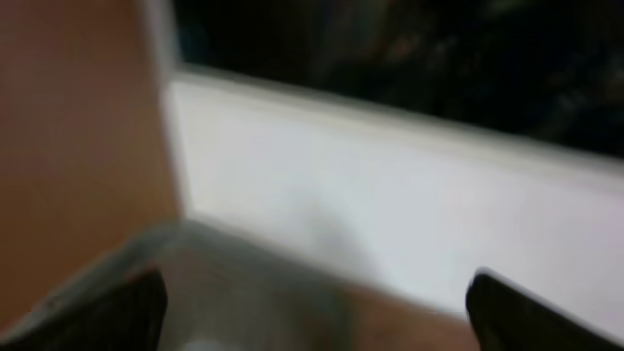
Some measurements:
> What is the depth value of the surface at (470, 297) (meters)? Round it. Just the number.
0.09
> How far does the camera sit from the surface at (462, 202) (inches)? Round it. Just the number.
21
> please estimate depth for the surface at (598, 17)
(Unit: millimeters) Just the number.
401
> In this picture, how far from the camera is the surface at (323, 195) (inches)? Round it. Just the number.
25
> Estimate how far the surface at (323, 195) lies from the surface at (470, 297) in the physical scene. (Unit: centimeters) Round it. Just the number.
53
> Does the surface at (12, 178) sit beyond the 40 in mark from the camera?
nope
